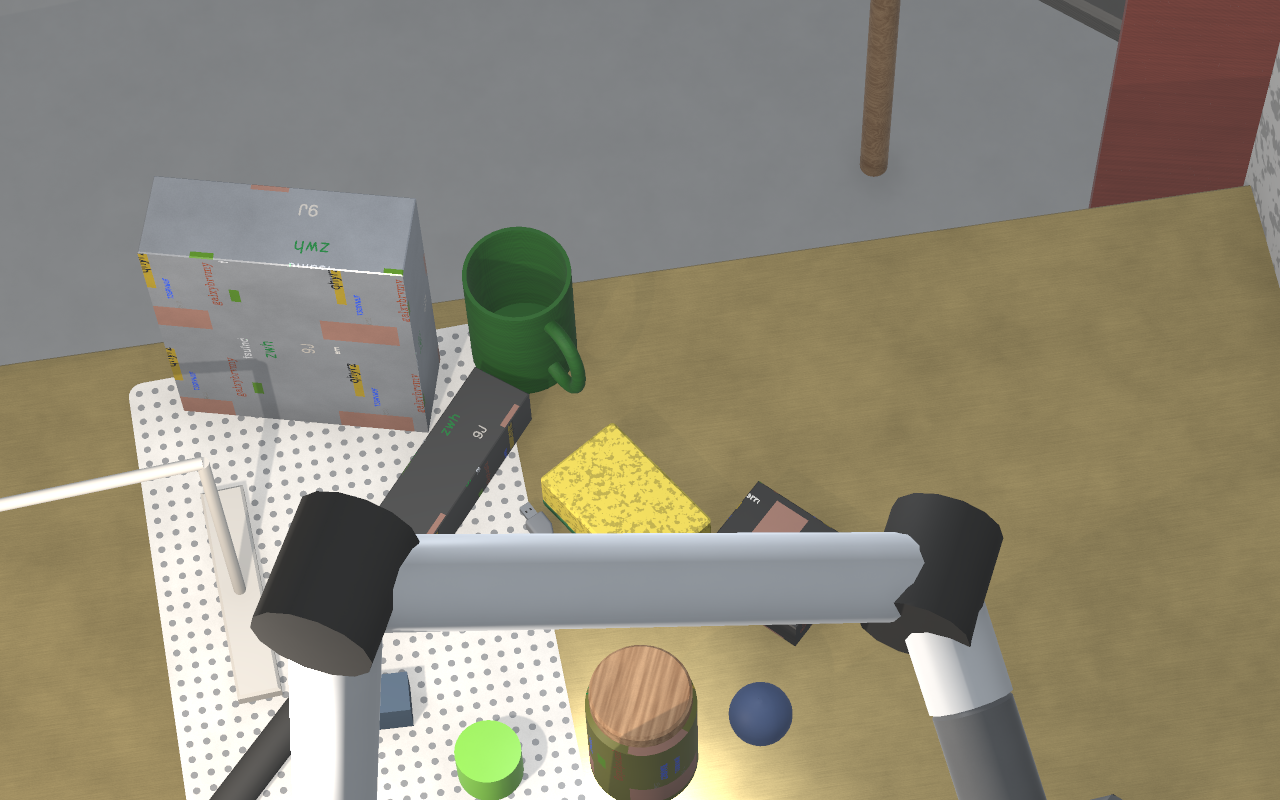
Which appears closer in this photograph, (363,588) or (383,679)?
(363,588)

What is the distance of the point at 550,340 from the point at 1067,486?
374 millimetres

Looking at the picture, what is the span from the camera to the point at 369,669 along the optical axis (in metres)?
1.61

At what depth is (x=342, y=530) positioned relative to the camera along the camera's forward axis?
62.96 inches

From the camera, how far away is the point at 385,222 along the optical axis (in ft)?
7.30

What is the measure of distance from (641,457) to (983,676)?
60.2 centimetres

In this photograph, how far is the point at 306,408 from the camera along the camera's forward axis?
7.832ft

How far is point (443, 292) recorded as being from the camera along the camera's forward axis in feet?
10.97

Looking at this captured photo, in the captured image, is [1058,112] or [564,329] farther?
[1058,112]

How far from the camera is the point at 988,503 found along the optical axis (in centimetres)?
236.5

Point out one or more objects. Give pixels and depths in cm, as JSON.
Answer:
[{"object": "block", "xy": [395, 701], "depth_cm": 227.2}, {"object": "jar", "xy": [642, 724], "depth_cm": 216.9}]

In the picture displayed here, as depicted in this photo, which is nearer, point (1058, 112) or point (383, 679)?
point (383, 679)

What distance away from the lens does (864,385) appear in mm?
2412

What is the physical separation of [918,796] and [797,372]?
33.1 cm

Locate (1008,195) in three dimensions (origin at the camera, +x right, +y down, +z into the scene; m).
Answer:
(0.367, -0.204, 3.383)

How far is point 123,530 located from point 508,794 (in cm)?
33.8

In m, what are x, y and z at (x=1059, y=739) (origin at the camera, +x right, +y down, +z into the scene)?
(0.281, 0.228, 2.280)

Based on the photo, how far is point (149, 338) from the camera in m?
3.33
